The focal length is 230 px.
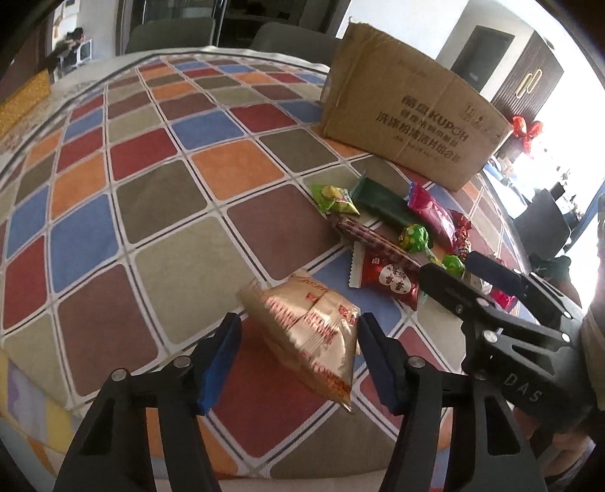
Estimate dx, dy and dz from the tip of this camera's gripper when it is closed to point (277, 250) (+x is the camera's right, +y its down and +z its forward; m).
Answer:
(-0.015, -0.040, 0.029)

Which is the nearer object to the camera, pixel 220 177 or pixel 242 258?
pixel 242 258

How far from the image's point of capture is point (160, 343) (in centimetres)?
10.8

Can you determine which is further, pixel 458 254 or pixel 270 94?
pixel 270 94

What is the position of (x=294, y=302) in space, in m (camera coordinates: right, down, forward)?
(-0.002, 0.019, 0.098)

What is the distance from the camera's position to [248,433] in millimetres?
94

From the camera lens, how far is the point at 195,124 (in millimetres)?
211

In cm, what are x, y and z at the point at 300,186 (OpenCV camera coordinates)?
(0.0, -6.3, 19.8)

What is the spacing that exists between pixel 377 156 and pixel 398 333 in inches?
8.72

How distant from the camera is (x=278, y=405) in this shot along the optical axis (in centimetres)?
10.8

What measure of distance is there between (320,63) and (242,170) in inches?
24.33

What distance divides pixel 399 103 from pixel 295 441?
0.302 meters

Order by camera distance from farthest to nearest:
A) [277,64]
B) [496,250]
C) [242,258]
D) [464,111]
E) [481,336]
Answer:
[277,64]
[496,250]
[464,111]
[242,258]
[481,336]

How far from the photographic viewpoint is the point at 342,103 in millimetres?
206

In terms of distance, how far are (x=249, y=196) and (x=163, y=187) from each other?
0.073 metres

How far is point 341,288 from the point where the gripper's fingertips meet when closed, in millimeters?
42

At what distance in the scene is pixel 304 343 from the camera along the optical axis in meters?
0.087

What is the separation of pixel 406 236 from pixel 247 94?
0.295 meters

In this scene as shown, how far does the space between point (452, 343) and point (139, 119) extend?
410mm

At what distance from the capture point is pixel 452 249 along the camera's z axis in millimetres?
205

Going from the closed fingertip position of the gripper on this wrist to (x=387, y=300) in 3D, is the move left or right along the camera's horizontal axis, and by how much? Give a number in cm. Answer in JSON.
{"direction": "right", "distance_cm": 6.6}

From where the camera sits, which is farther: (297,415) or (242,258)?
(242,258)

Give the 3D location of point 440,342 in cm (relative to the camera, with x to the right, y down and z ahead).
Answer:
(11.6, 7.0, 15.7)

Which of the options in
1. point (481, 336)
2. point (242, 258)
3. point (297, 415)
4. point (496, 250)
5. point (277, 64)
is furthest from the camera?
point (277, 64)

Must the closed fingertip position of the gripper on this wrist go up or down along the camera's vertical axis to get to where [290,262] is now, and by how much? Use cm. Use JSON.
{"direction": "up", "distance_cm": 3.2}

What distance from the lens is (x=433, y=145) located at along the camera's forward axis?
9.04 inches

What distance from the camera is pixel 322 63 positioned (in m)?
0.522
